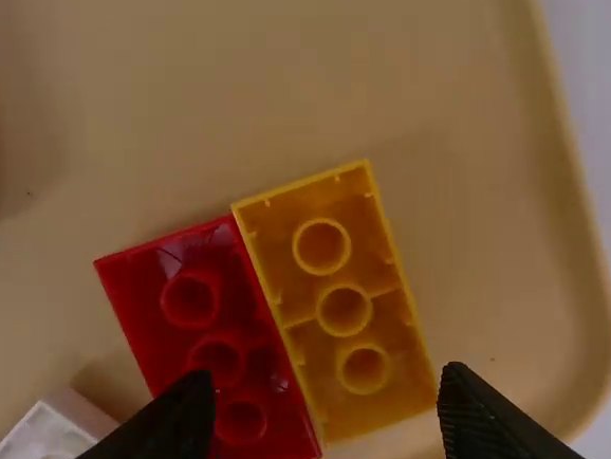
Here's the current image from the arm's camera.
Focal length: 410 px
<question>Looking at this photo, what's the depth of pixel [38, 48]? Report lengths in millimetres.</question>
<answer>109</answer>
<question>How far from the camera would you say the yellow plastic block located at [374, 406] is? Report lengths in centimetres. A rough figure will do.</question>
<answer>10</answer>
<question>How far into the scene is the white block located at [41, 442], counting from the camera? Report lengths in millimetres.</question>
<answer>111</answer>
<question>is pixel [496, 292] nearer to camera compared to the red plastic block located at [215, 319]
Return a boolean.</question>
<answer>False</answer>
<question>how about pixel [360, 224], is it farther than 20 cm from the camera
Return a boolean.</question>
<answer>False</answer>
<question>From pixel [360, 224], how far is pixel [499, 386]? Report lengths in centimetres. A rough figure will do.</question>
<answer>8</answer>
